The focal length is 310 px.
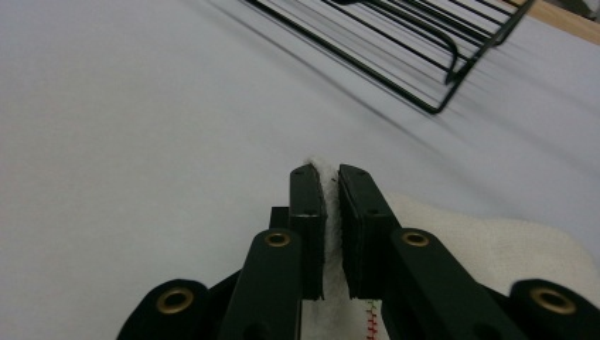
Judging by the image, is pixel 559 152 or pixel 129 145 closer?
pixel 129 145

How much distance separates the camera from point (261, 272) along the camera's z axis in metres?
0.060

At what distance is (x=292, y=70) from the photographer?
210 mm

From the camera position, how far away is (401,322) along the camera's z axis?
0.066m

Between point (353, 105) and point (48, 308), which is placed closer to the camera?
point (48, 308)

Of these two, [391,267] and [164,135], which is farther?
[164,135]

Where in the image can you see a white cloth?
(497, 248)

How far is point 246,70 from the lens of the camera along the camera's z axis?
8.12 inches

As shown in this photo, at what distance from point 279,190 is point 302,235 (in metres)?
0.079

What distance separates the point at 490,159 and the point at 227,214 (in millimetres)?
153

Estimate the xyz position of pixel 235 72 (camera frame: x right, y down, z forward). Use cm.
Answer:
(-4.2, -6.4, 20.4)

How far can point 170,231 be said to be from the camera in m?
0.141

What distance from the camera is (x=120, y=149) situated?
0.535 feet

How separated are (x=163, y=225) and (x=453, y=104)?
0.625 ft

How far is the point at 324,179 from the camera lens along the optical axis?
115 mm

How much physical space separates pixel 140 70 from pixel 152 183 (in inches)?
3.49

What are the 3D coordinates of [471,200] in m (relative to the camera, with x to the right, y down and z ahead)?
(0.092, 0.016, 0.164)

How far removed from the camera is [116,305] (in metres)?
0.122
